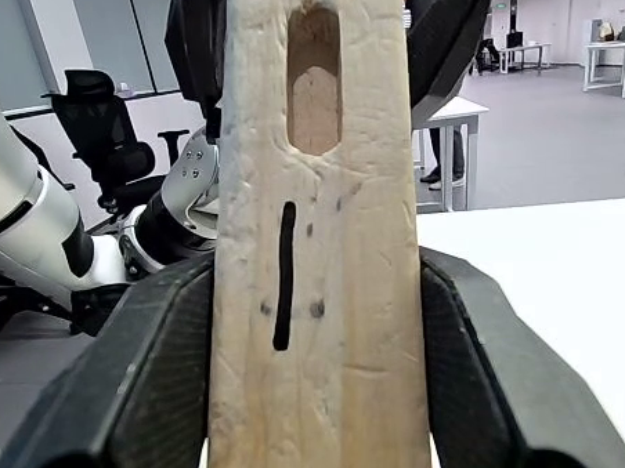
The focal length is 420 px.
pixel (393, 11) distance from lens - 8.7 centimetres
pixel (382, 453) distance from lens - 7.3 centimetres
pixel (230, 135) distance from lens - 8.5 centimetres
pixel (398, 7) distance from lens - 8.7 centimetres
pixel (407, 206) distance from lens - 8.1 centimetres
pixel (380, 391) distance from lens - 7.5 centimetres
pixel (436, 276) distance from viewpoint - 7.5 centimetres
